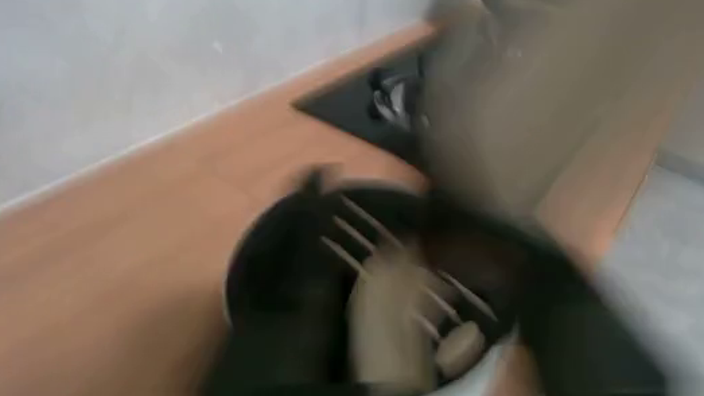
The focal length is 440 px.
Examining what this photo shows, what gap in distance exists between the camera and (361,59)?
2.993 feet

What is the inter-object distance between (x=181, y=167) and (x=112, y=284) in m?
0.212

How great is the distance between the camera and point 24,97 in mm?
511

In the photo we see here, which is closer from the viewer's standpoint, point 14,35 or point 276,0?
point 14,35

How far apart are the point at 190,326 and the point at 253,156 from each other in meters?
0.295

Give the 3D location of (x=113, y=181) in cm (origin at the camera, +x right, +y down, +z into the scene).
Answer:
(-32.3, -2.3, 60.6)

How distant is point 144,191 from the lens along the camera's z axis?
587 mm

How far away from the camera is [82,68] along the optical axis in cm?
54.0

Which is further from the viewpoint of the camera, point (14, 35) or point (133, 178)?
point (133, 178)

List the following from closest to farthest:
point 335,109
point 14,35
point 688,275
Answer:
point 14,35 < point 335,109 < point 688,275

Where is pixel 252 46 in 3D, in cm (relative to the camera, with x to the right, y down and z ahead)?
(-16.1, -24.8, 71.7)

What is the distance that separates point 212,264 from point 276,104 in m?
0.370

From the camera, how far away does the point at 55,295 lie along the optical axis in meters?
0.457

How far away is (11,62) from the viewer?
486mm

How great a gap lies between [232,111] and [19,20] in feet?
1.025

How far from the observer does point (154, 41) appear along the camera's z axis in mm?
591

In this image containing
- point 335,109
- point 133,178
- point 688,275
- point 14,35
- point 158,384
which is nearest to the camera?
point 158,384

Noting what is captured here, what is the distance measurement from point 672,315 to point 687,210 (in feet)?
1.516

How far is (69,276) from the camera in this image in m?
0.475

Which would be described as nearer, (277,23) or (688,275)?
(277,23)

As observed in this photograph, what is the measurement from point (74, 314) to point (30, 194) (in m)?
0.219

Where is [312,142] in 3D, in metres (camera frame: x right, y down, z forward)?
(-0.060, -0.089, 0.697)

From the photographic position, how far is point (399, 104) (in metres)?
0.770
